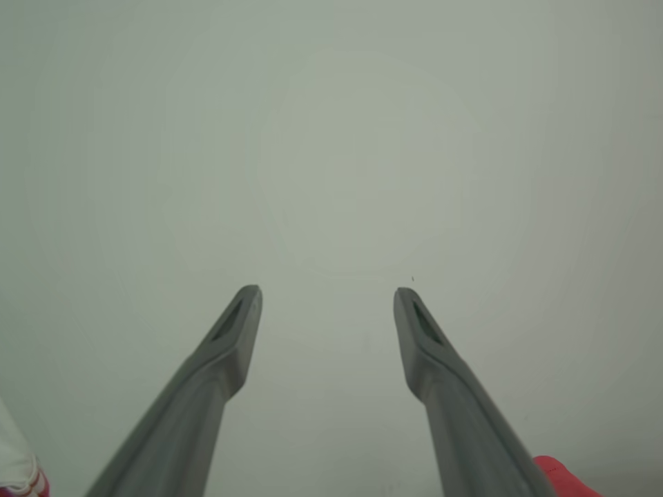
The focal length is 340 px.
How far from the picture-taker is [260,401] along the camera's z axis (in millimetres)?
629

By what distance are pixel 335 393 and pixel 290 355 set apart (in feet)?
0.360

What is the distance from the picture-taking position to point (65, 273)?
0.704m

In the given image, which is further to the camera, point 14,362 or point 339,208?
point 14,362

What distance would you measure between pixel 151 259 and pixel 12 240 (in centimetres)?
36.7

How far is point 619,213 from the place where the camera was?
1.663 ft

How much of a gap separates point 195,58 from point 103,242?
40.7 centimetres

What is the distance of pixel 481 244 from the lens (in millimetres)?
549

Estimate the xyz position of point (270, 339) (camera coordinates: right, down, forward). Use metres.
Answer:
(-0.119, 0.173, 0.622)

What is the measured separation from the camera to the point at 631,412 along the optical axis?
50.7 centimetres

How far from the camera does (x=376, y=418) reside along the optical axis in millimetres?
588

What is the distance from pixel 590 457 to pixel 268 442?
57.8 centimetres

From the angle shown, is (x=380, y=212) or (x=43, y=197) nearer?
(x=380, y=212)

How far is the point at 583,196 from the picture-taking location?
0.517 m

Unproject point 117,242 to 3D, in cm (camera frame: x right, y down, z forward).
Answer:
(-44.0, -1.2, 67.8)

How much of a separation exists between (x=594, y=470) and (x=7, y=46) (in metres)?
1.161

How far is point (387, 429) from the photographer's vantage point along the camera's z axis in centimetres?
58.5

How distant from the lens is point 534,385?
53.6cm

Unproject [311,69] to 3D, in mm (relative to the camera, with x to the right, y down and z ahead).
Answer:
(-37, -308, 597)

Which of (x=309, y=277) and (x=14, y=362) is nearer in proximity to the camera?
(x=309, y=277)

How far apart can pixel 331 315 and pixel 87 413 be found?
61.4 cm
